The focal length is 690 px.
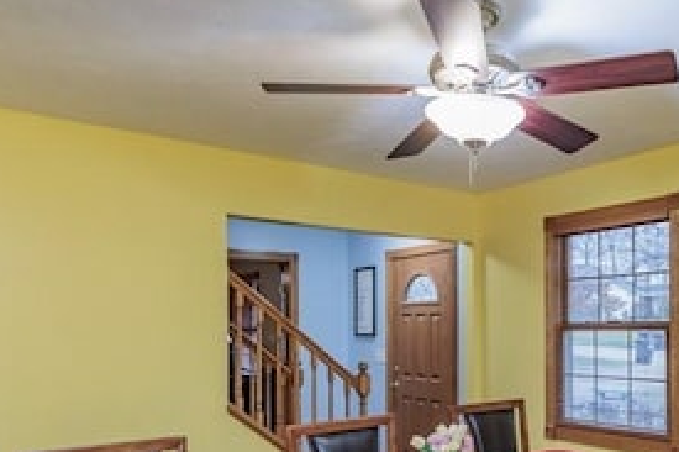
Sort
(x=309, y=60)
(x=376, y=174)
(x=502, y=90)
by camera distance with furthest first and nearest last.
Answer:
(x=376, y=174), (x=309, y=60), (x=502, y=90)

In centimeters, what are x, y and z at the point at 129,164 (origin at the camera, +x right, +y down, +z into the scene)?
(-98, -27, 387)

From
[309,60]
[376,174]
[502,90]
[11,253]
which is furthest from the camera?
[376,174]

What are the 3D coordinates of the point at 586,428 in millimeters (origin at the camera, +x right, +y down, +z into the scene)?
(1529, 1255, 3998)

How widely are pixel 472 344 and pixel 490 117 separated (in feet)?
10.2

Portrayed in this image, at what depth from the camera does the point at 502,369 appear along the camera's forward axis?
467 cm

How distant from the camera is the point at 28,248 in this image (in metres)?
3.61

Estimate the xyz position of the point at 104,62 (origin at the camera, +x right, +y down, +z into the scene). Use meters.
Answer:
(-0.82, -0.58, 3.00)

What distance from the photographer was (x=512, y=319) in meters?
4.63

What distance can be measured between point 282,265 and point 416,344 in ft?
5.03

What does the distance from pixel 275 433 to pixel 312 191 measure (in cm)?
143

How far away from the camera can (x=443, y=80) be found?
205 cm

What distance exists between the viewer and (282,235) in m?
6.44

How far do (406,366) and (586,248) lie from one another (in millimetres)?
1995

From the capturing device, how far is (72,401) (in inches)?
140

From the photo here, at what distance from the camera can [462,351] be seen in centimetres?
500

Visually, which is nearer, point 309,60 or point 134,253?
point 309,60

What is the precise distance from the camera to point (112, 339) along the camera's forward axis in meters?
3.70

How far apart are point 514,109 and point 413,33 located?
1.96ft

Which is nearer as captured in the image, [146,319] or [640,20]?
[640,20]

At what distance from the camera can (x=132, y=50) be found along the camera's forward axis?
286 cm

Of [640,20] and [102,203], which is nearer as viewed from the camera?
[640,20]

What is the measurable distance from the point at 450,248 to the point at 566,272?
1.09 meters
